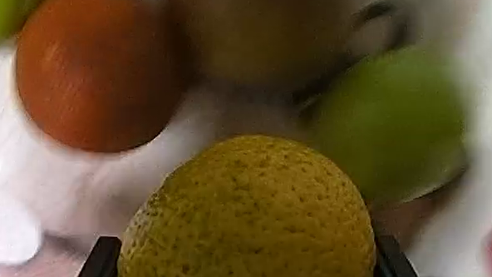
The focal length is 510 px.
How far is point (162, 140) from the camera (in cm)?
17.8
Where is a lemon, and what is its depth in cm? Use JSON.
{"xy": [247, 261], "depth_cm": 9.1}
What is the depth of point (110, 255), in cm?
10.6
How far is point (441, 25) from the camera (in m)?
0.208
